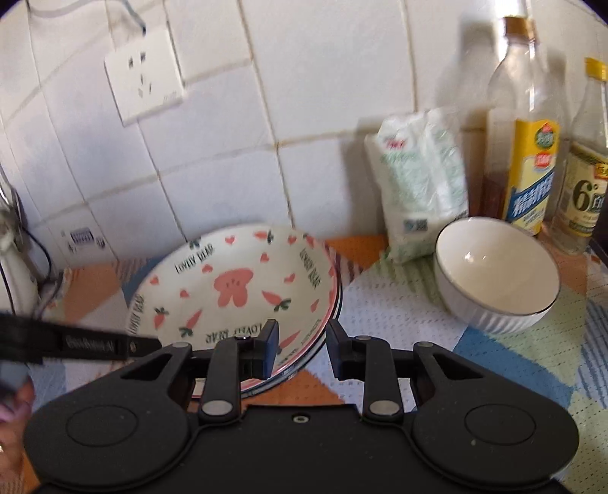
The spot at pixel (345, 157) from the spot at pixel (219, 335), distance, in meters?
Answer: 0.217 meters
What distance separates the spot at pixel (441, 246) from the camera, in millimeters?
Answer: 215 millimeters
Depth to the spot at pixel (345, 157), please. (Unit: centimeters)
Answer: 28.5 centimeters
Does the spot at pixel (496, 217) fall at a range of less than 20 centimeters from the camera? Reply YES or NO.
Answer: NO
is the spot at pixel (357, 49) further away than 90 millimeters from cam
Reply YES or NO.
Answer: YES
